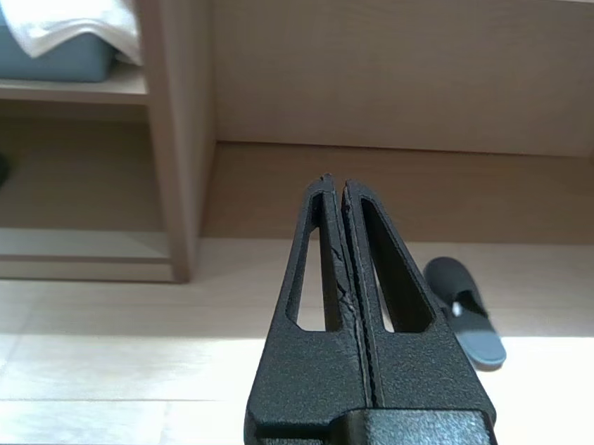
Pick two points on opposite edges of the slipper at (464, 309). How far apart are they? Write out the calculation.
True span ≈ 25.7 cm
Edge pixels: (438, 258), (495, 368)
Span in pixels = √((495 - 438)² + (368 - 258)²) = 124 px
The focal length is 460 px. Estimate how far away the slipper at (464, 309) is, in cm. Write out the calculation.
Depth = focal length × true span / span in pixels = 460 × 25.7 / 124 = 95.3 cm
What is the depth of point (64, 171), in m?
1.068
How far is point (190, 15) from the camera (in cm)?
80.5
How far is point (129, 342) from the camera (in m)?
0.838
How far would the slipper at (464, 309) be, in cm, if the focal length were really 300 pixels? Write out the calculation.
Depth = focal length × true span / span in pixels = 300 × 25.7 / 124 = 62.2 cm
